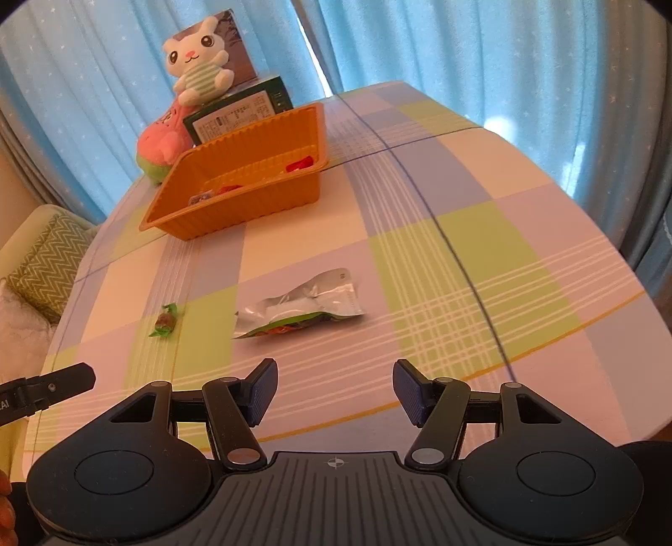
the spot at pixel (407, 382) camera range ... 11 centimetres.
depth to the spot at pixel (585, 159) ... 75 centimetres.
the spot at pixel (339, 292) or the spot at pixel (212, 226) farther away ... The spot at pixel (212, 226).
the spot at pixel (576, 142) depth ... 69 centimetres.
distance from camera to the spot at pixel (379, 368) ... 23 centimetres.
the spot at pixel (474, 413) distance to camera ... 8 centimetres.
real distance the spot at pixel (407, 382) to the spot at pixel (212, 226) ... 38 centimetres.
